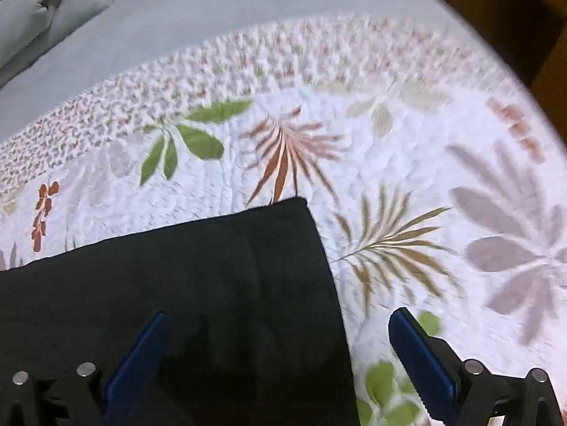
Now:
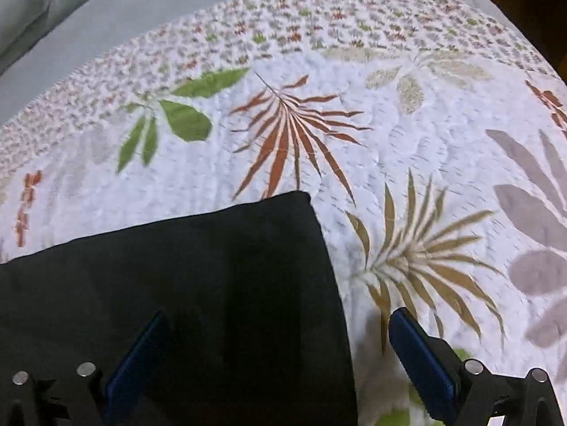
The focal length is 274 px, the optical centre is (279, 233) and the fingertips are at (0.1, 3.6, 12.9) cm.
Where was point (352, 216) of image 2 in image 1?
[338, 215]
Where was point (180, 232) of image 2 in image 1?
[200, 232]
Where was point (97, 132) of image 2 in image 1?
[116, 148]
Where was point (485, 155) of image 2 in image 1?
[442, 165]
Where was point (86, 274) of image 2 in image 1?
[102, 276]
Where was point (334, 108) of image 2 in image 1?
[321, 134]
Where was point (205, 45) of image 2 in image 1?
[212, 76]
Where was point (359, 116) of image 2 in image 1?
[341, 140]
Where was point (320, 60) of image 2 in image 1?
[310, 94]
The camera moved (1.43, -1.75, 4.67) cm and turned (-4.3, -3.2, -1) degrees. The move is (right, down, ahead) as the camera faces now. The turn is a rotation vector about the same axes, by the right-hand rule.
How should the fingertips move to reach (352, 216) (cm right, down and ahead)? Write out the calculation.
Same point in image 1: (338, 215)
Lens distortion: small
Without the rotation = (338, 215) rotated by (4.3, 3.2, 1) degrees = (355, 195)
Parallax in y = 195 - 216 = -21 px
Pixels from centre = 195 - 233 = -38 px
Depth = (focal length * move down - pixels from centre * move ahead) / parallax = (274 * (-1.75) - (-38) * 4.67) / (-21) = (-479.5 - (-177.46)) / (-21) = -302.04 / (-21) = 14.4 cm
Right of the camera ~ 4.0 cm
Down from the camera ~ -1.0 cm
Offset = (right, down, depth) - fingertips = (4.0, -1.0, 14.4) - (0.1, 3.6, 12.9) = (3.9, -4.6, 1.5) cm
Is that point where the fingertips would close? no
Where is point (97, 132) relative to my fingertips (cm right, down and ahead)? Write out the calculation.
Same point in image 1: (116, 148)
Lens distortion: too large to triangulate
Estimated depth ~ 21.9 cm
Right of the camera ~ -18.6 cm
Down from the camera ~ -10.4 cm
Offset = (right, down, depth) - fingertips = (-18.6, -10.4, 21.9) - (0.1, 3.6, 12.9) = (-18.7, -14.0, 9.0) cm
Is that point where the fingertips would close? no
